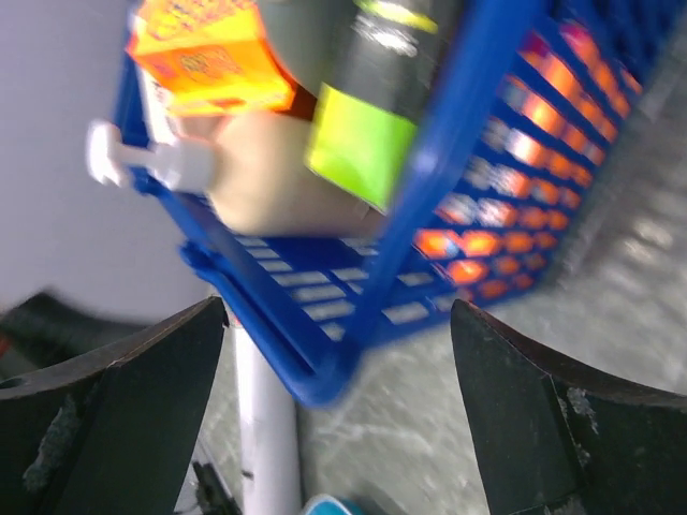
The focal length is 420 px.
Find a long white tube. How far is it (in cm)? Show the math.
Pixel: (271, 467)
Endpoints: (241, 421), (295, 417)
Span in pixels = √((295 − 241)² + (421 − 417)²) = 54 px
Physical span ≈ 6.1 cm
Distance = focal length × physical span ÷ span in pixels = 420 × 6.1 ÷ 54 = 47.4 cm
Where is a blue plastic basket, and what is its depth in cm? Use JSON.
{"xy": [341, 283], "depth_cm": 25.8}
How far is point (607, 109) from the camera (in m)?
0.212
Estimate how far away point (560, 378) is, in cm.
7.8
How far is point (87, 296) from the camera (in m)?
0.630
